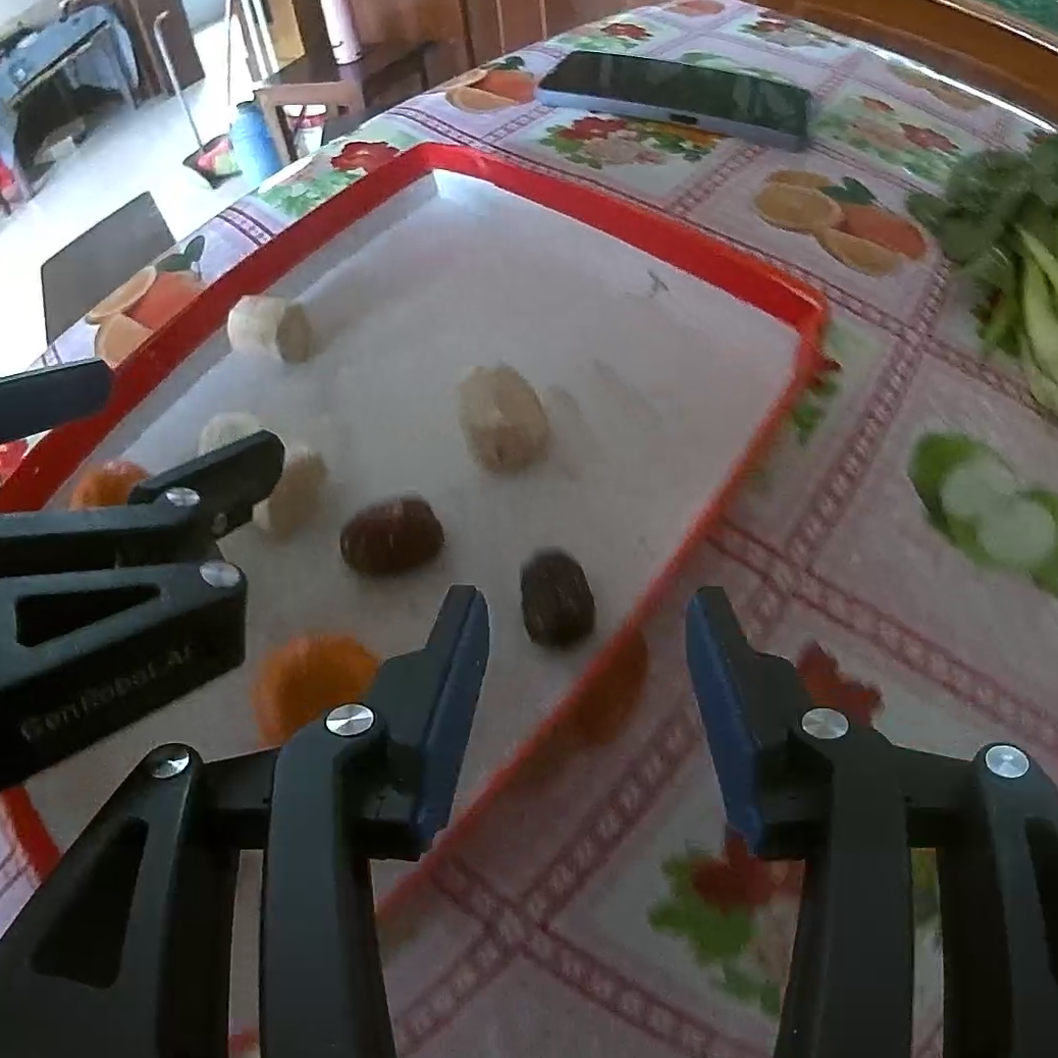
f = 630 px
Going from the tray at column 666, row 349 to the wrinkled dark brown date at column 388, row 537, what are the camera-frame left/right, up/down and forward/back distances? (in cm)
8.2 centimeters left, 5.9 centimeters down and 5.6 centimeters back
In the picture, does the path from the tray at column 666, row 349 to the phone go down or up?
Up
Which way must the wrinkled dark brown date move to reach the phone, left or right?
Right
